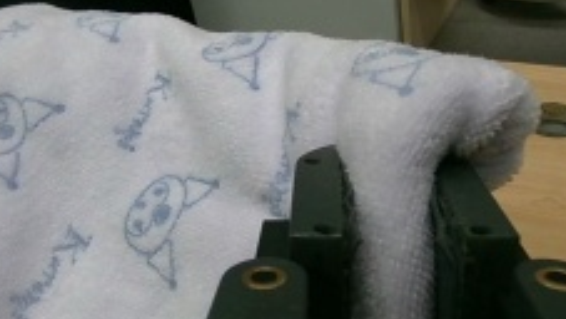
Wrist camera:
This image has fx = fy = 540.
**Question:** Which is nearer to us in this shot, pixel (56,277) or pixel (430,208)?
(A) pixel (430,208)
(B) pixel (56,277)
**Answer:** A

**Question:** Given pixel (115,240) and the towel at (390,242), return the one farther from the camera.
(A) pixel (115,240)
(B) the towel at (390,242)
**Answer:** A

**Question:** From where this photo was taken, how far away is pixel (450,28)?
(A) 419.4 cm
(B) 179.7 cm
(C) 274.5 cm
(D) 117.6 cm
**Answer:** B

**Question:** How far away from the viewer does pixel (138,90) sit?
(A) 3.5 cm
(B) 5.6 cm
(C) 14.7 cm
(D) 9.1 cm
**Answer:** C

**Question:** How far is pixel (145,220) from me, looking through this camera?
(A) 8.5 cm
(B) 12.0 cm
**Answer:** B

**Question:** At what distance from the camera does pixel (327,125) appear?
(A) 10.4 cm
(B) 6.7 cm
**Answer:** A

